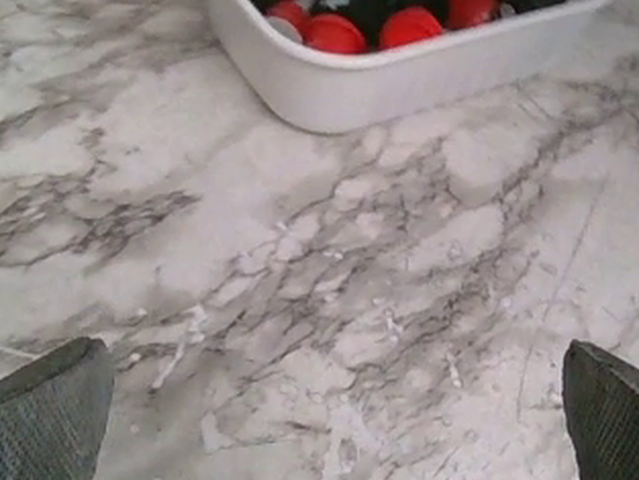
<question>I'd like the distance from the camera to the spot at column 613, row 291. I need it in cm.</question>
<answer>Approximately 41.3 centimetres.</answer>
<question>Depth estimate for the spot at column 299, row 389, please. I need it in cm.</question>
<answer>Approximately 35.1 centimetres.</answer>
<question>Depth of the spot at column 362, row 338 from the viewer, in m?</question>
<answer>Approximately 0.373 metres.</answer>
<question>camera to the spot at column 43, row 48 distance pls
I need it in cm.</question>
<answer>Approximately 47.0 centimetres.</answer>
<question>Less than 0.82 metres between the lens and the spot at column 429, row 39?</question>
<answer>Yes.</answer>
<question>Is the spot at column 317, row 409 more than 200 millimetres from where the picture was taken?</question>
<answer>Yes.</answer>
